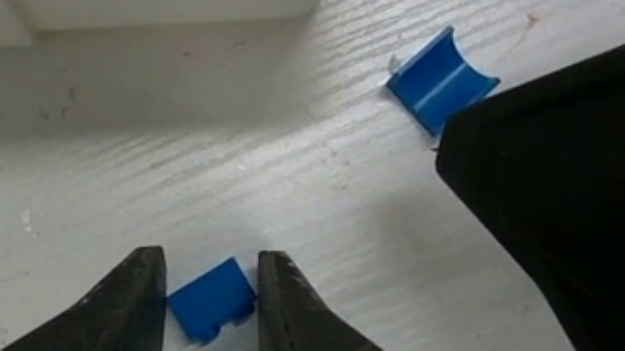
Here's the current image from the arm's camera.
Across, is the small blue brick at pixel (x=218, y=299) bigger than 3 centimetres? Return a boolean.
false
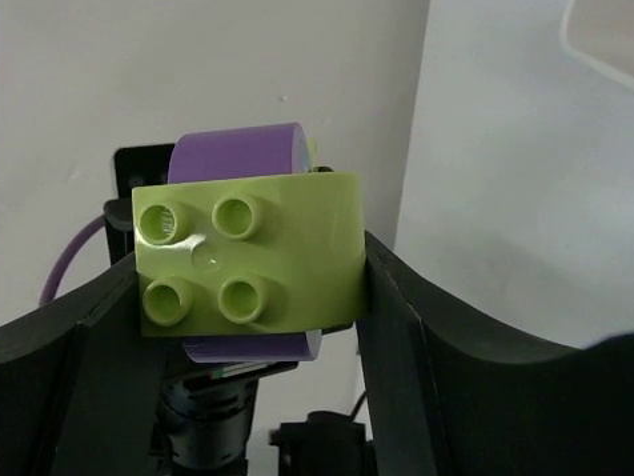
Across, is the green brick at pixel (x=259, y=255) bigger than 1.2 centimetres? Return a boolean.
true
